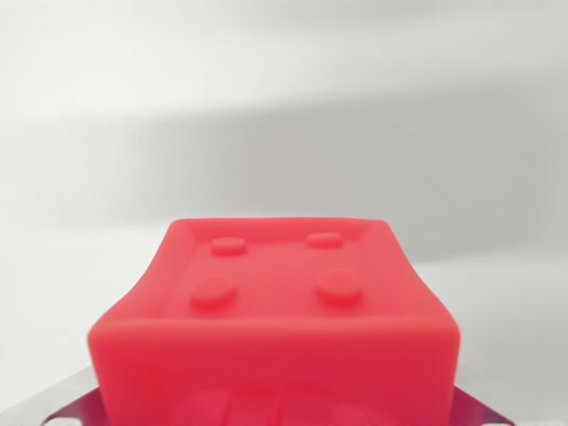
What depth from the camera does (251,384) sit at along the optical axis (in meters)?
0.070

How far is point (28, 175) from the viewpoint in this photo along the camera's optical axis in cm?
18.4

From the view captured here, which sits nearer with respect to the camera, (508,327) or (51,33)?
(51,33)

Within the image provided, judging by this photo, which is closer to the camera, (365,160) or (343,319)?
(343,319)

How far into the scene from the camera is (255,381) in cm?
7.0

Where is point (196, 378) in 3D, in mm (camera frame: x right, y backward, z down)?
(-14, -70, 25)

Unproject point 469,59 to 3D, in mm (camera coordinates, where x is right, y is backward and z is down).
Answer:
(67, -170, -58)

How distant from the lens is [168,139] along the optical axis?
180 mm

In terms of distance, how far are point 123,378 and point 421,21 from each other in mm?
155

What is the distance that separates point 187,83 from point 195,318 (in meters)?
0.124

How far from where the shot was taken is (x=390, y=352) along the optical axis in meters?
0.068

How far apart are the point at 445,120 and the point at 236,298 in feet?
0.437

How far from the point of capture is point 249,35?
0.168 meters

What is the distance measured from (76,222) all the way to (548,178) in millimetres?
194

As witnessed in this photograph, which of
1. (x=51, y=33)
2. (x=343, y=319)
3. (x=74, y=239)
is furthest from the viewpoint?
(x=74, y=239)

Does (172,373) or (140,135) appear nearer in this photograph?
(172,373)

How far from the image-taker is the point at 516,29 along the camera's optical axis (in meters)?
0.166

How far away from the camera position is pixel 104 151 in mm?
181

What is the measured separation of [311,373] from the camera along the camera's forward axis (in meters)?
0.069

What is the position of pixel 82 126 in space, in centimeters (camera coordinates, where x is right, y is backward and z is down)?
(-8.2, -17.8, -3.5)

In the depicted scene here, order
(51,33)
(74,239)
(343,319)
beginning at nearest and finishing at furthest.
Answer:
(343,319), (51,33), (74,239)

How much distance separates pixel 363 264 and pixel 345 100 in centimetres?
10.2

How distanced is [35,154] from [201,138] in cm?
6.7
